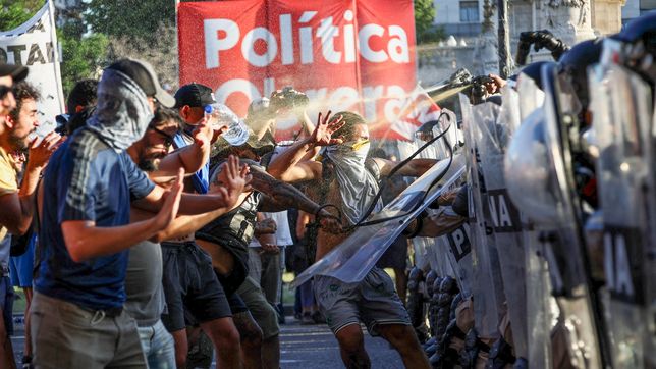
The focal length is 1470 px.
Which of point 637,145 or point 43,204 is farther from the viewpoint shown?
point 43,204

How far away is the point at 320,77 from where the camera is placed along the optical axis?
14875 millimetres

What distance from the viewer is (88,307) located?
5.27 metres

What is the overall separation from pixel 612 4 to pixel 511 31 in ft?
19.9

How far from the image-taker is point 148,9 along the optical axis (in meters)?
17.1

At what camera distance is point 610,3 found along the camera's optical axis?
18188 mm

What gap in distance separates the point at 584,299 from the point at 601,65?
95 centimetres

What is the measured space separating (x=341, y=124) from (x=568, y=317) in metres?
4.25

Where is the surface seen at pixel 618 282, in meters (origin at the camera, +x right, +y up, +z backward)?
(0.81, -0.27, -4.10)

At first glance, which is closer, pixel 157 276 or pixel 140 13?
pixel 157 276

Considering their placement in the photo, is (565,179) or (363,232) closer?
(565,179)

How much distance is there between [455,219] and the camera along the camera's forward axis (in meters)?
8.52

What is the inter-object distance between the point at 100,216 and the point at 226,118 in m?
3.29

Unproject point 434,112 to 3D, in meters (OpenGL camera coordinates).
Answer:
(1.02, 0.69, -14.01)

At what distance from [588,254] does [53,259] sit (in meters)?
1.95

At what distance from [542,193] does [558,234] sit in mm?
144

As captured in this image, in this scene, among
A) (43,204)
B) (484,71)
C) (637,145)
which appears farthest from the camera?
(484,71)

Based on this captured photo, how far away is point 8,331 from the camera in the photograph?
8.55 meters

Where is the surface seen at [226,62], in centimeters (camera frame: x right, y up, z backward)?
(-101, 121, -1457)

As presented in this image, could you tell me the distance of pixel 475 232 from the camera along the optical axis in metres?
7.46

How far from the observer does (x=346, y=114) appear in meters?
9.27

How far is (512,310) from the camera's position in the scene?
660 centimetres

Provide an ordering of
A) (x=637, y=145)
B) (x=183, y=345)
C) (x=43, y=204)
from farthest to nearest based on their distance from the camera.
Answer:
1. (x=183, y=345)
2. (x=43, y=204)
3. (x=637, y=145)
